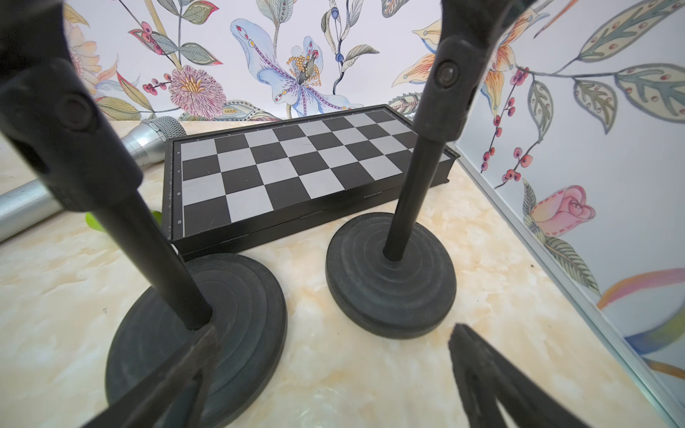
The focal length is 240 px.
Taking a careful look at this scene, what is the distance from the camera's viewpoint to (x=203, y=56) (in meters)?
0.39

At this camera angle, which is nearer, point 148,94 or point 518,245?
point 518,245

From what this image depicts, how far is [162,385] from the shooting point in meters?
0.07

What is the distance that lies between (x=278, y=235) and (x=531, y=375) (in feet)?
0.76

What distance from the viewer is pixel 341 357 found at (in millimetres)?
181

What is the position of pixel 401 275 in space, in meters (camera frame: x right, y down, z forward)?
(0.058, 0.056, 0.205)

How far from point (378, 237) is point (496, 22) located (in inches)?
6.69

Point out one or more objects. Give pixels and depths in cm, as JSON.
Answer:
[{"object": "black microphone stand", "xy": [236, 296], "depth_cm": 17.9}, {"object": "chessboard", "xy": [297, 167], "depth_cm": 27.0}]

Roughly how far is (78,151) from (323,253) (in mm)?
194

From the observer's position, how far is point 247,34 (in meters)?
0.38

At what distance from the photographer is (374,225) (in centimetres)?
24.2

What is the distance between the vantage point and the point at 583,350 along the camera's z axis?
0.19 m

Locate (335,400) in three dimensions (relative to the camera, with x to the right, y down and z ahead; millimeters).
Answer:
(1, 124, 162)

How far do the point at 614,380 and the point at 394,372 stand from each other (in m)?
0.17

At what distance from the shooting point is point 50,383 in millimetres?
160

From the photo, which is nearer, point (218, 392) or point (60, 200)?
point (60, 200)

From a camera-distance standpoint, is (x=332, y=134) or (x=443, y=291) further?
(x=332, y=134)

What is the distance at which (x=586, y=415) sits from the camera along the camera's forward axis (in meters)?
0.16
